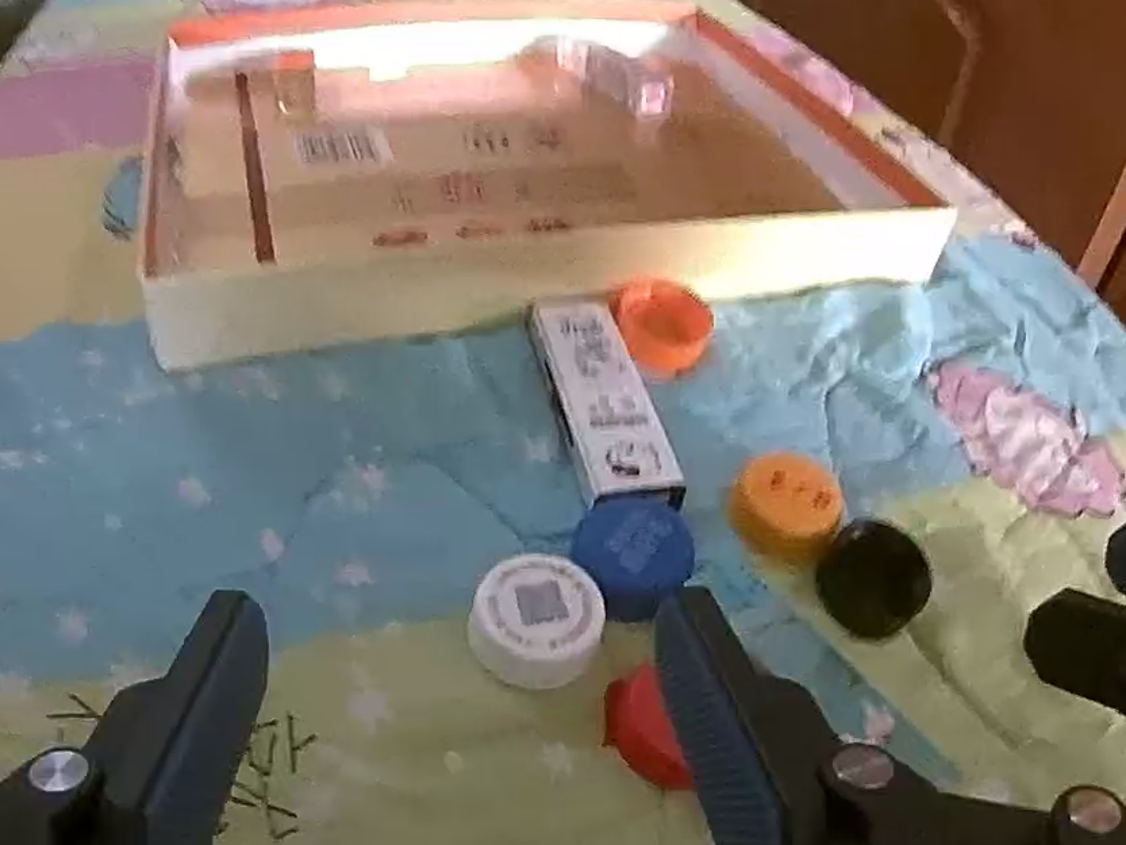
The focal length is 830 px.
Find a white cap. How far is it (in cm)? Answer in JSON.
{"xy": [538, 619], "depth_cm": 17.5}
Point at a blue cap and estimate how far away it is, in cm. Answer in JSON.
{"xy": [633, 549], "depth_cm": 18.8}
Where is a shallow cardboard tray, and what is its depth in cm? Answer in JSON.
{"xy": [542, 281], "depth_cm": 25.3}
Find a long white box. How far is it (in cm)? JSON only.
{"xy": [606, 414], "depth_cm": 22.3}
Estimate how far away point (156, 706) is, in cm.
8.5
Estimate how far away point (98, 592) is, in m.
0.180
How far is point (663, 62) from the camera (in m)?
0.436
